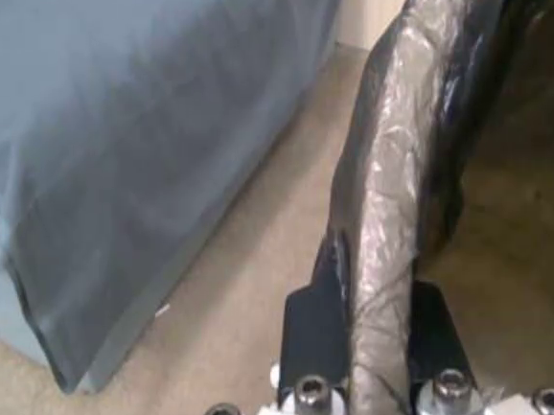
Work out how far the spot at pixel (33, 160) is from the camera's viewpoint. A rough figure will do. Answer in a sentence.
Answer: The distance from the camera to the spot at pixel (33, 160) is 0.39m.
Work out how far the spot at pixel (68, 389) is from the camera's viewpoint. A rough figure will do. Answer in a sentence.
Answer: The distance from the camera to the spot at pixel (68, 389) is 0.46m.
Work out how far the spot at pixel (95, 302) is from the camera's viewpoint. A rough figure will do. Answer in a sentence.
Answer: The distance from the camera to the spot at pixel (95, 302) is 0.47m.
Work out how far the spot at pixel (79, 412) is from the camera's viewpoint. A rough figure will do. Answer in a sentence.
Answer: The distance from the camera to the spot at pixel (79, 412) is 0.58m.
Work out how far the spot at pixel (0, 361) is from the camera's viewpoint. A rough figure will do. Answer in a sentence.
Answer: The distance from the camera to the spot at pixel (0, 361) is 0.63m.
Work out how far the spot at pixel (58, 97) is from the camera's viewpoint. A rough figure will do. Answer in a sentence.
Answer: The distance from the camera to the spot at pixel (58, 97) is 0.42m.
